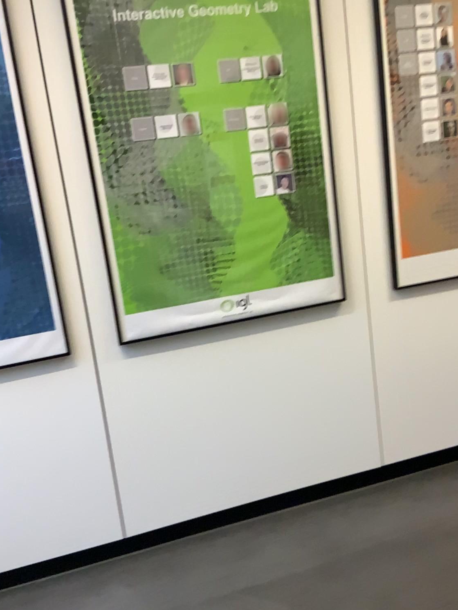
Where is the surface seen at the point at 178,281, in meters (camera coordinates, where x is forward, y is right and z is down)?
(2.41, -0.19, -0.09)

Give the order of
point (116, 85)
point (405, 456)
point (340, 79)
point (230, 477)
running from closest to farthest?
point (116, 85) < point (340, 79) < point (230, 477) < point (405, 456)

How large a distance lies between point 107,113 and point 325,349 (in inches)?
48.8

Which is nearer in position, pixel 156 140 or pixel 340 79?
pixel 156 140

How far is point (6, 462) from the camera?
2384 mm

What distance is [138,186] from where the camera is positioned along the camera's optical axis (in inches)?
90.6

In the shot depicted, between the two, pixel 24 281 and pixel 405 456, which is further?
pixel 405 456

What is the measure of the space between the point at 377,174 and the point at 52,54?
1.28 meters

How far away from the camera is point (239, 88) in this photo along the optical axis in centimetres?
233

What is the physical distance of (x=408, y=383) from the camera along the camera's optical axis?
2.79 m

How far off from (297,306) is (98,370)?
2.63ft

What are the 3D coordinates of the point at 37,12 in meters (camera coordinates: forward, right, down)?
(2.12, -0.63, -0.96)

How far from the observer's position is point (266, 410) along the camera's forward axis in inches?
104

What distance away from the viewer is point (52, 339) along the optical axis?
2.33 m

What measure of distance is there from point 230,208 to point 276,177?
8.3 inches

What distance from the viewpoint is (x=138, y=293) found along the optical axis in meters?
2.38

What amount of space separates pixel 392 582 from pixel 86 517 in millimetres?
1140

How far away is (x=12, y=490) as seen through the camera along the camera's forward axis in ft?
7.90

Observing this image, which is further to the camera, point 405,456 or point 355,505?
point 405,456

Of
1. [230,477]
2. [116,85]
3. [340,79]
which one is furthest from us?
[230,477]

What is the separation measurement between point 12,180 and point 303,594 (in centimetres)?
168

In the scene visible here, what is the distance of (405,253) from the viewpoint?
2.65 m

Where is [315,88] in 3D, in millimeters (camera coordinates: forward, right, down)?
(2406, 325, -809)
